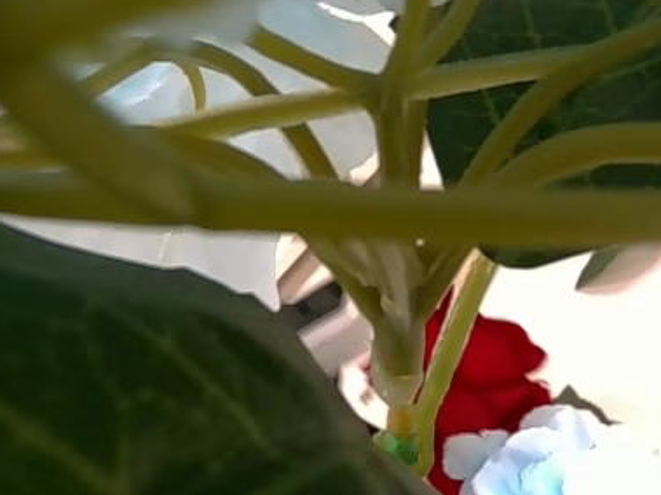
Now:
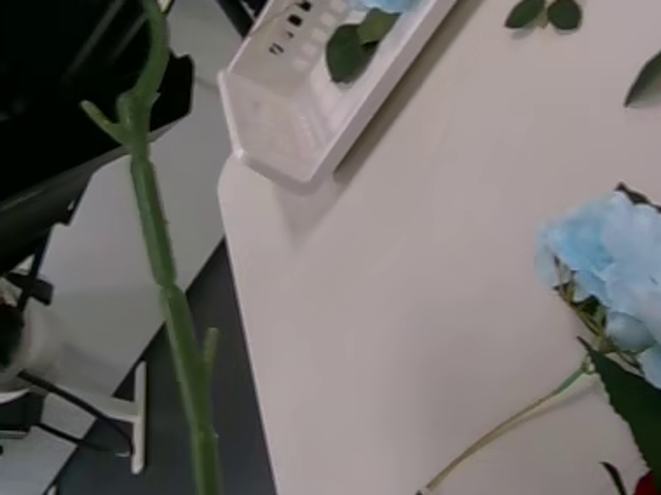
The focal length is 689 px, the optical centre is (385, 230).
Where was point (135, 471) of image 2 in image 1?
out of view
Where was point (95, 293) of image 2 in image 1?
out of view
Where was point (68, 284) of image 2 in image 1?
out of view
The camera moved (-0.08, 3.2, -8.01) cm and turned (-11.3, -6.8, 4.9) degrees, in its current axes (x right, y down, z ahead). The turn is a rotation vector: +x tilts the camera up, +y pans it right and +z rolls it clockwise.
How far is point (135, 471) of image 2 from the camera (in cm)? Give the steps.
Match in image 1: out of view, so can't triangulate
Estimated depth: about 301.5 cm
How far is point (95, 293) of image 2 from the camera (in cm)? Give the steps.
Match in image 1: out of view, so can't triangulate
Estimated depth: about 310.3 cm
